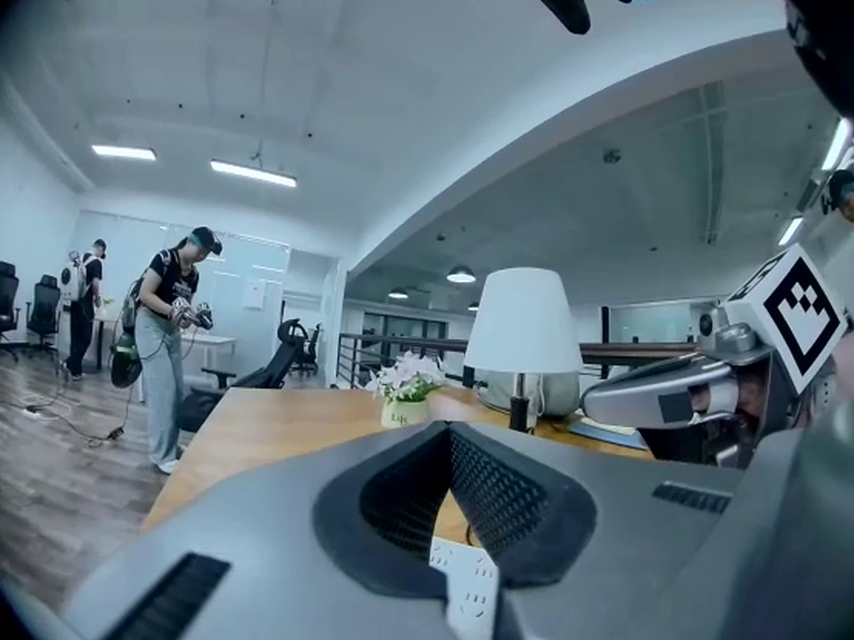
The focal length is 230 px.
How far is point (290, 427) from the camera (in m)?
0.437
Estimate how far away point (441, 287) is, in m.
5.908
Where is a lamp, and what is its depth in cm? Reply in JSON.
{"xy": [523, 332], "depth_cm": 32.7}
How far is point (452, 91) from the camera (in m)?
1.892
